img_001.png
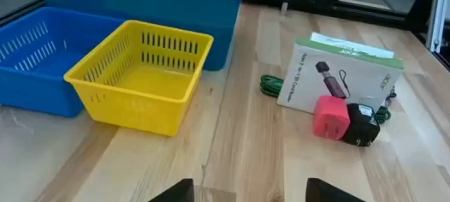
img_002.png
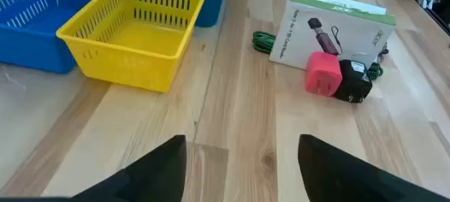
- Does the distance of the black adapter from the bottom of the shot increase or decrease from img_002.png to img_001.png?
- decrease
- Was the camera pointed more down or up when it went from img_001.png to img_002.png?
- down
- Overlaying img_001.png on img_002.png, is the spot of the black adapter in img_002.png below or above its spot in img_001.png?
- above
